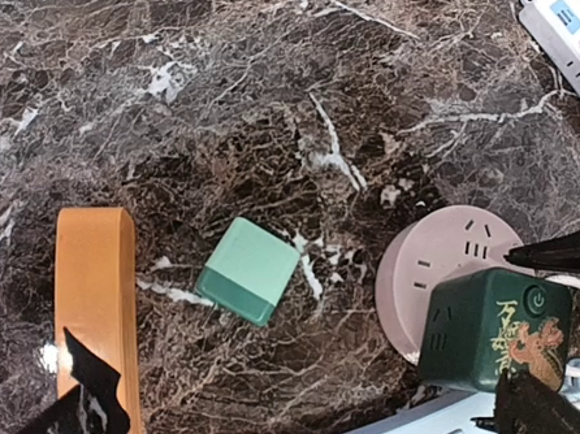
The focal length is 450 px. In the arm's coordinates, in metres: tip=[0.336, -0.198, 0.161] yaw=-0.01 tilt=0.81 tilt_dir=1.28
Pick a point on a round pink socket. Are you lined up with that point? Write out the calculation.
Round pink socket: pixel (457, 241)
Where the gripper would land, going straight down: (241, 360)
Error right in the image: about 0.120 m
Error up in the image: about 0.064 m
Image right, in the arm's axes = (cos(yaw), sin(yaw)) = (cos(-0.01), sin(-0.01)) = (1.000, -0.010)
Image up, in the arm's axes = (-sin(yaw), cos(yaw)) = (0.010, 1.000)
Move = error right * image right + error up * image up = 0.120 * (1.000, -0.010) + 0.064 * (0.010, 1.000) = (0.121, 0.063) m
Target = tip + move = (0.336, -0.198) + (0.121, 0.063) = (0.457, -0.135) m
Length of the move = sqrt(0.121^2 + 0.063^2) = 0.136 m
Lined up (within 0.02 m)? 0.136 >= 0.02, so no
